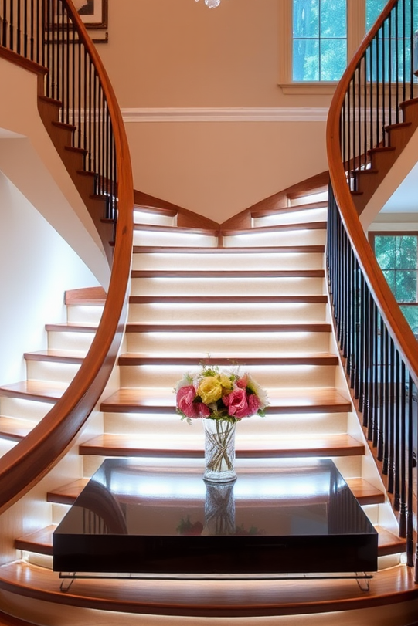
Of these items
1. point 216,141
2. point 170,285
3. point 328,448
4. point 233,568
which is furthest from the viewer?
point 216,141

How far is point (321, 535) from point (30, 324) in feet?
12.7

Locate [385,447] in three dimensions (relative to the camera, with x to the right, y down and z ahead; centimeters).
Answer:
(87, 66, 340)

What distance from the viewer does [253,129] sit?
22.4 ft

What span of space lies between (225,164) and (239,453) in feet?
13.1

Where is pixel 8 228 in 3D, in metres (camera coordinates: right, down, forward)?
(-1.58, -0.67, 5.46)

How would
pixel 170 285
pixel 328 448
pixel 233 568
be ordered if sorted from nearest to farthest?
pixel 233 568 < pixel 328 448 < pixel 170 285

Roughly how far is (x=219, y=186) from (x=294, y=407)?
11.7ft

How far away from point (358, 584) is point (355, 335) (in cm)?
150

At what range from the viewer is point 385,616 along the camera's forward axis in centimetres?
269

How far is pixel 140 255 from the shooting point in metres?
5.12

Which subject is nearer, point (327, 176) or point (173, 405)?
point (173, 405)

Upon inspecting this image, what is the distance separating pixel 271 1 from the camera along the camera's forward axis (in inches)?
271

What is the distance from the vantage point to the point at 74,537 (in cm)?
259

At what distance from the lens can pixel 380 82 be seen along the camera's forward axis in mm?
5535

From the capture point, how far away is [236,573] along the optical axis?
2623 millimetres

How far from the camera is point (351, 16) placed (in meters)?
6.93

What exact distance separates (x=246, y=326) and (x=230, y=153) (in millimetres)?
2964

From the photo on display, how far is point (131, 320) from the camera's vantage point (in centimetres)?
461

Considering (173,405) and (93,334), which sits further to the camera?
(93,334)

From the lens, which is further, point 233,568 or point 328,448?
point 328,448

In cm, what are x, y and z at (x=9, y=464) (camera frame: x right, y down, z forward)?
(-83, 63, 290)

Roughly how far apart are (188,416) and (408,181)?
13.0 feet
